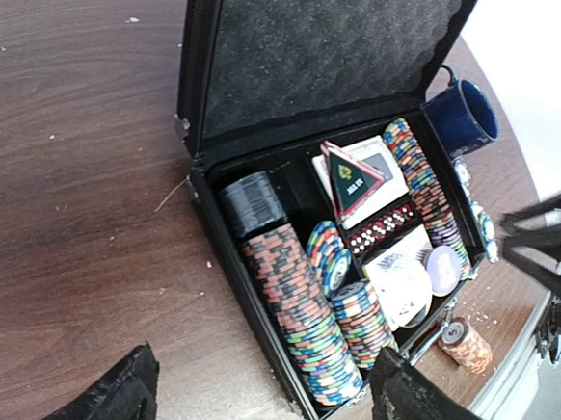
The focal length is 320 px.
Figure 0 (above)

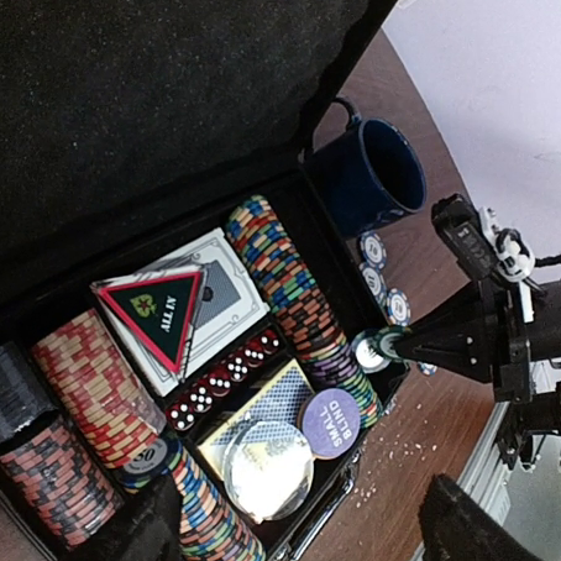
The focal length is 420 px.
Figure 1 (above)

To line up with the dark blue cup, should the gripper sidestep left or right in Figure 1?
right
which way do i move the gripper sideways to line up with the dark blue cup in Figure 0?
right
